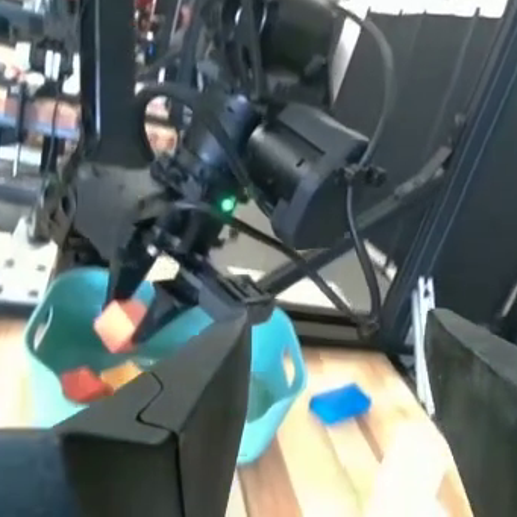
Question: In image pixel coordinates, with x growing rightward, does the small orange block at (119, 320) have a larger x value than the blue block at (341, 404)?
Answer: No.

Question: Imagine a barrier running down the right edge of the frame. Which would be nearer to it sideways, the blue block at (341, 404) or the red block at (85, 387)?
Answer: The blue block.

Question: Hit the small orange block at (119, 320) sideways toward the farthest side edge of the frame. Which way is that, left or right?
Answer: Right.

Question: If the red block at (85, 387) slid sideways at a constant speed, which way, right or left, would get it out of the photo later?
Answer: Right.

